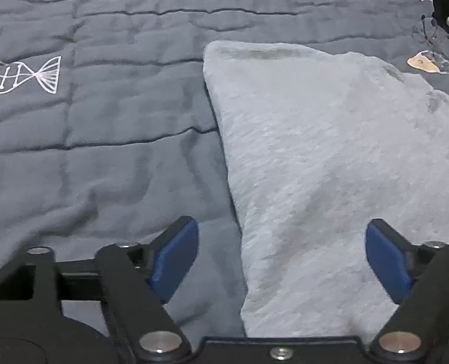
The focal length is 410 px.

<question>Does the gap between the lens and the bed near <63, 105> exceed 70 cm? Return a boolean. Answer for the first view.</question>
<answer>False</answer>
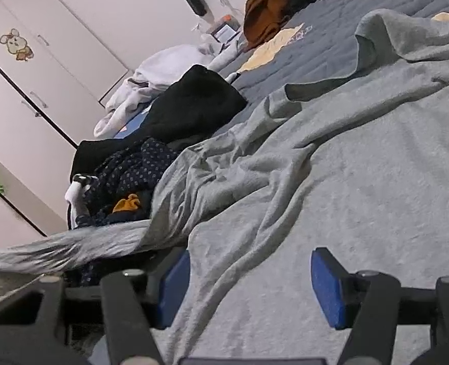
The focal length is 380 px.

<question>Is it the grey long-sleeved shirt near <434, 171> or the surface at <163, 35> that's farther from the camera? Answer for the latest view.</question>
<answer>surface at <163, 35></answer>
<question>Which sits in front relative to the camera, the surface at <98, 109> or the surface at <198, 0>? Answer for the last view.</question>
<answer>surface at <198, 0></answer>
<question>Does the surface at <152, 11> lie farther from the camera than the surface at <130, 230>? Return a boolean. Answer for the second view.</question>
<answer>True</answer>
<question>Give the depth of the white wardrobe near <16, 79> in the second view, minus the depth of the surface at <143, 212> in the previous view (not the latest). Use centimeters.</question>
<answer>172.4</answer>
